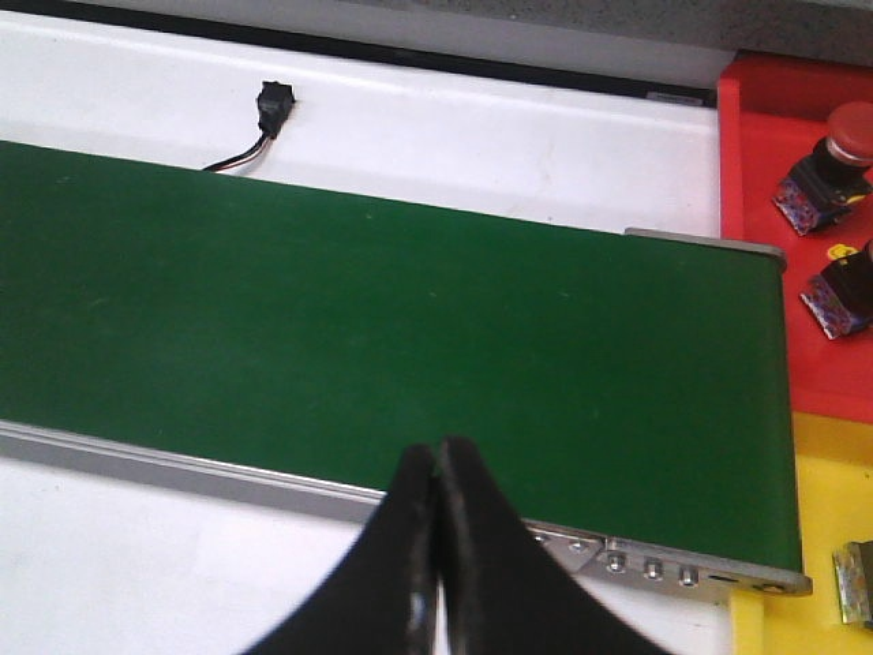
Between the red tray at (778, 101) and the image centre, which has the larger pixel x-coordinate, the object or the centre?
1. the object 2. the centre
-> 1.
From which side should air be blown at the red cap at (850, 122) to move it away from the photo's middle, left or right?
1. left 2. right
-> 1.
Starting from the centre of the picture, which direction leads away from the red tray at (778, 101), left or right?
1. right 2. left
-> 2.
